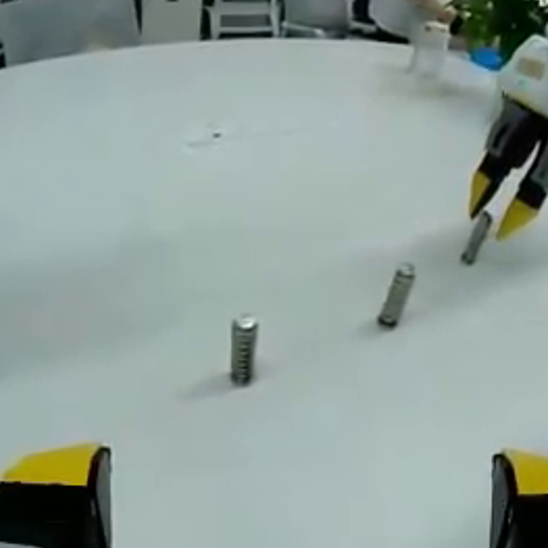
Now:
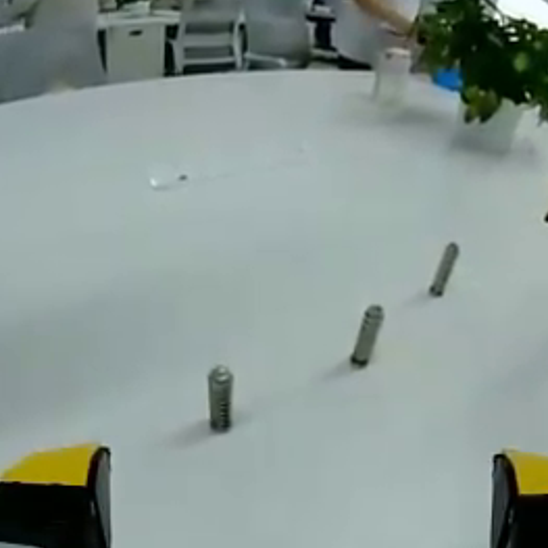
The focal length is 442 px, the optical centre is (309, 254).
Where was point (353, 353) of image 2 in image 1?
[380, 313]
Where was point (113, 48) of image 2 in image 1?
[149, 13]
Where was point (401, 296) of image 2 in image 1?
[433, 260]
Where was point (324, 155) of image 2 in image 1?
[359, 122]
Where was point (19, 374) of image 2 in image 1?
[40, 320]
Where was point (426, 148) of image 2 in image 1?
[461, 123]
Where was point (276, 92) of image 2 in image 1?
[312, 60]
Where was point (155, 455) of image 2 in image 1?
[172, 406]
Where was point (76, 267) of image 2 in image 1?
[103, 219]
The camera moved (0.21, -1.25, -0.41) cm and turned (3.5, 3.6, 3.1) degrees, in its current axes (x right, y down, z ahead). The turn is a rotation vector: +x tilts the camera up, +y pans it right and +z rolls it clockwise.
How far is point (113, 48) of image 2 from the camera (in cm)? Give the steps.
In image 1: (149, 13)
Lens distortion: too large to triangulate
Estimated depth ≈ 248.6 cm
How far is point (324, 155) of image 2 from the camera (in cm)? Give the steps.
In image 1: (359, 122)
Lens distortion: small
Corrected for the turn = (359, 122) rotated by (-3.5, -3.6, -3.1) degrees = (324, 150)
Parallax in y = 150 - 155 = -5 px, too small to triangulate
Estimated depth ≈ 71.2 cm
